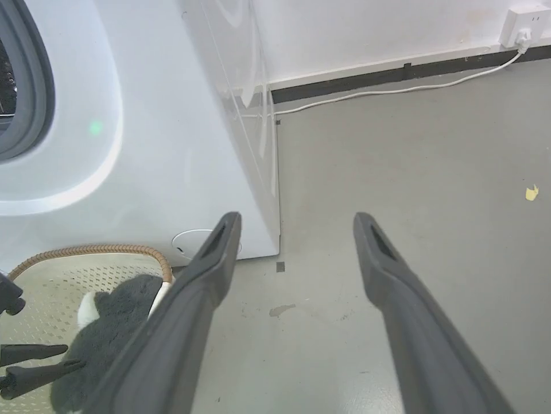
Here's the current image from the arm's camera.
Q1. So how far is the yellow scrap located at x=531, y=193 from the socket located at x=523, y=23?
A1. Estimated: 498 millimetres.

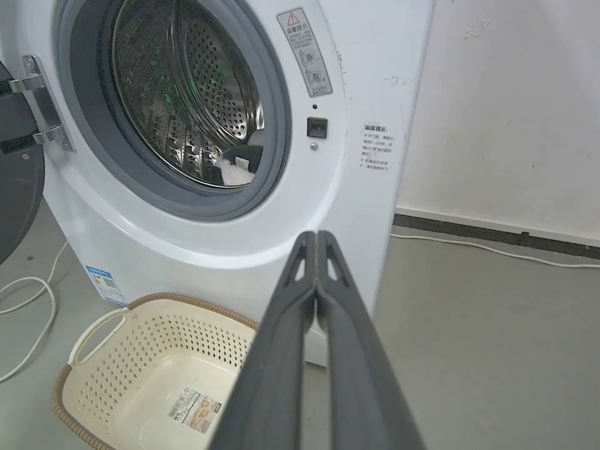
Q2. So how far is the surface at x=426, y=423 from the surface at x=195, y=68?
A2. Estimated: 825 millimetres.

